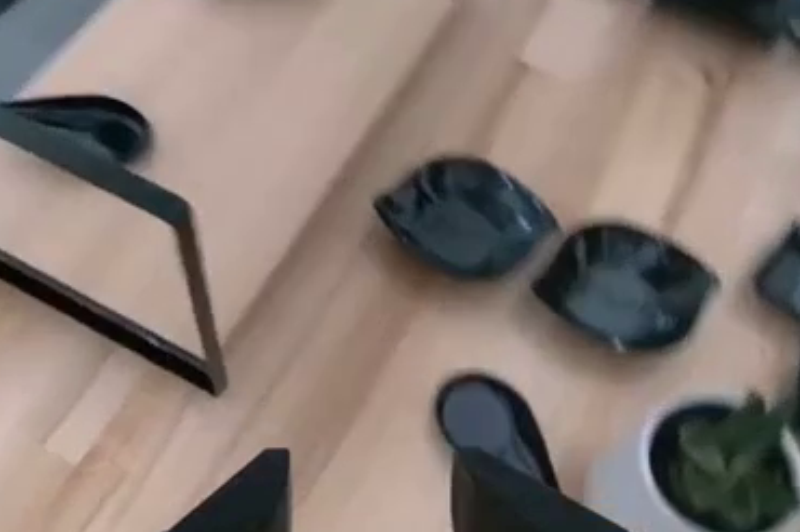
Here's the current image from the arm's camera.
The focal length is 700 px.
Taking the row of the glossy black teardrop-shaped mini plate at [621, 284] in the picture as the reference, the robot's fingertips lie below it.
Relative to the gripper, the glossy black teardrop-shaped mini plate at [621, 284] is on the right.
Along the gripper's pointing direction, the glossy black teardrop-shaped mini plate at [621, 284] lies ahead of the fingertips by 11.6in.
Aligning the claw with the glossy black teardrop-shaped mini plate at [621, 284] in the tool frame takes 6.5in right and 1.5in down.
